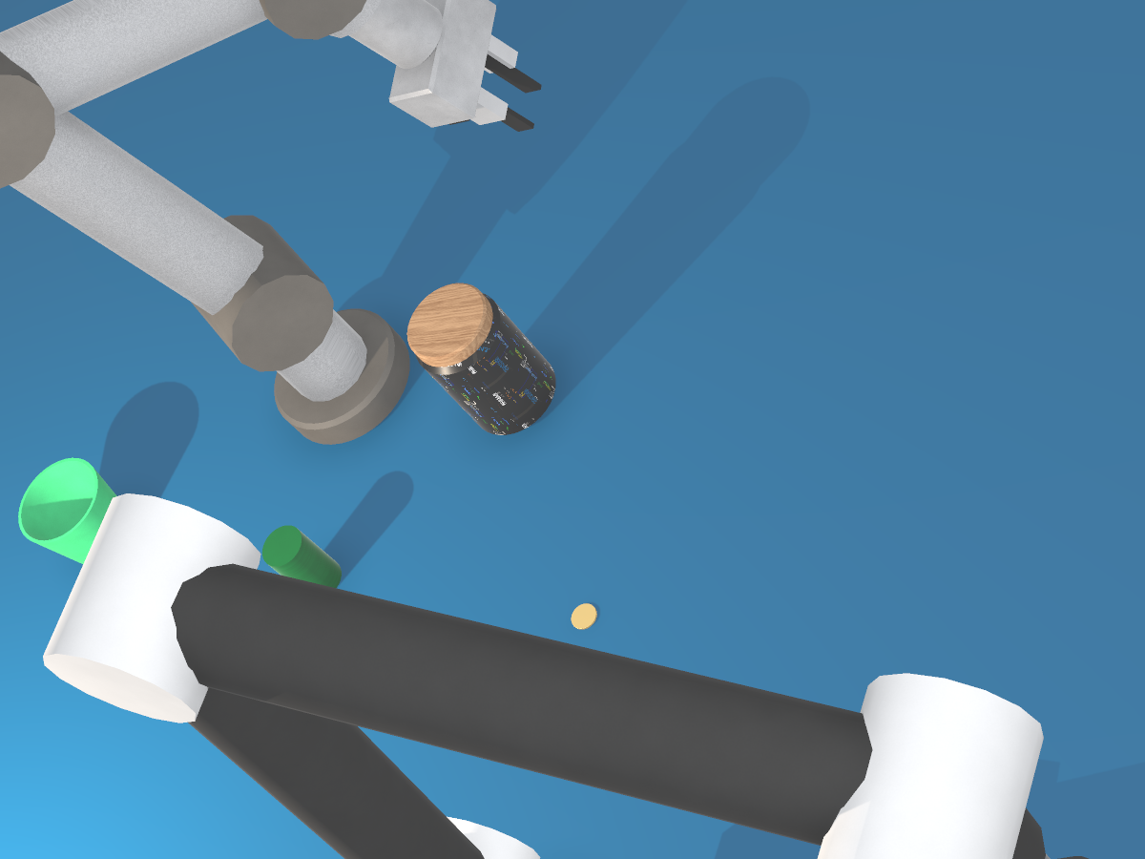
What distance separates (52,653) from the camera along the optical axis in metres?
1.17

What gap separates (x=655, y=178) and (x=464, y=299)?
0.25 meters

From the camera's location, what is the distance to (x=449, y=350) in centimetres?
189.4

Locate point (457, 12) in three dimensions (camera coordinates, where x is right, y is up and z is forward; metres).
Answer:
(-0.095, 0.345, 1.940)

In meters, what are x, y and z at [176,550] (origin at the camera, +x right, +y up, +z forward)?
(-0.198, -0.061, 1.174)

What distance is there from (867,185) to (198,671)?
95.2 centimetres

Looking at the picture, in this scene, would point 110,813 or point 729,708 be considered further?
point 110,813

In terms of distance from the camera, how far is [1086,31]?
1927 mm

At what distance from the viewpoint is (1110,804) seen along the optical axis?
5.209 ft

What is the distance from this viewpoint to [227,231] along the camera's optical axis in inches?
75.27

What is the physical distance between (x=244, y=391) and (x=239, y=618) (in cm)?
102.7

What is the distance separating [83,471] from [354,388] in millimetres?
266

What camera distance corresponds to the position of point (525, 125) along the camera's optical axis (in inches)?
79.60

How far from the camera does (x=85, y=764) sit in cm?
202.5

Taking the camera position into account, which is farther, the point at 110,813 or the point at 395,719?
the point at 110,813

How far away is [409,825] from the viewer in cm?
145.8

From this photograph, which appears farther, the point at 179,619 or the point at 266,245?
the point at 266,245
